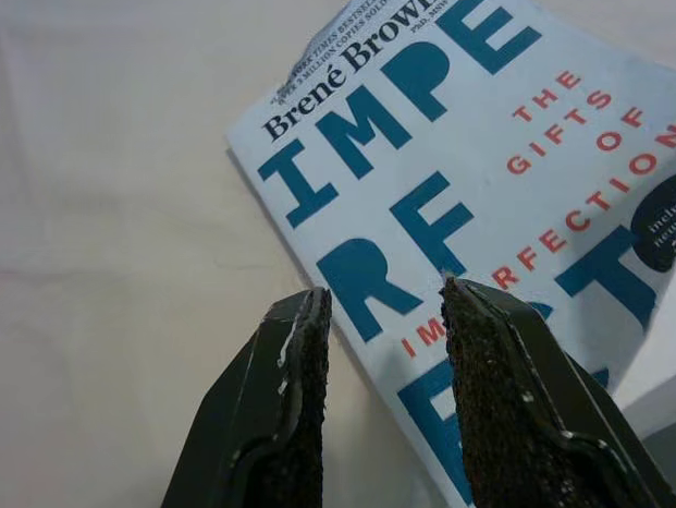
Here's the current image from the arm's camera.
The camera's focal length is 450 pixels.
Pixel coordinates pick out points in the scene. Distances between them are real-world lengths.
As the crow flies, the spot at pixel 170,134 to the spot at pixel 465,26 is 15.9 centimetres.
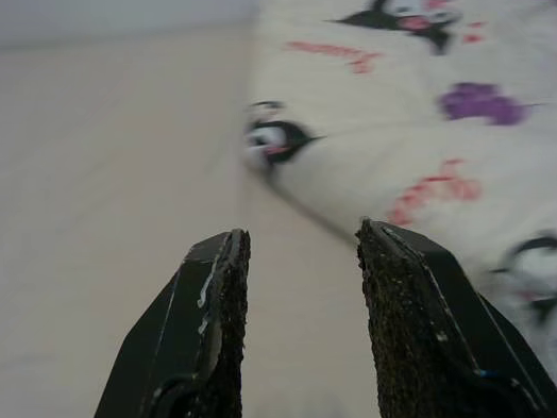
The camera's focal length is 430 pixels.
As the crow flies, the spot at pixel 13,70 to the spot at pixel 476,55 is 81.9 centimetres.
